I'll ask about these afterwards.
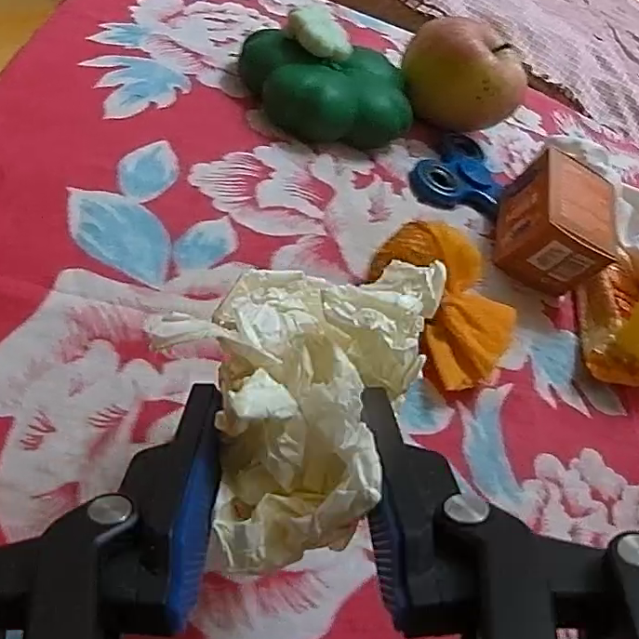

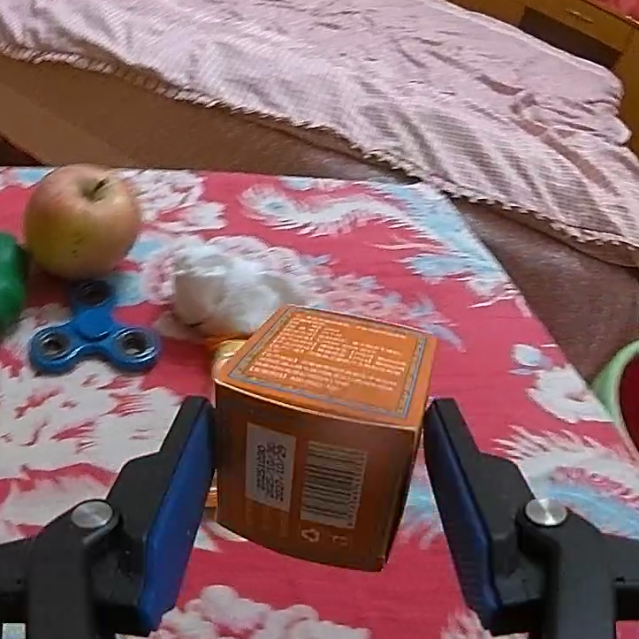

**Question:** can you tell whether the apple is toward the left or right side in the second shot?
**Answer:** left

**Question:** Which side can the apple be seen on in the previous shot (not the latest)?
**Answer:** right

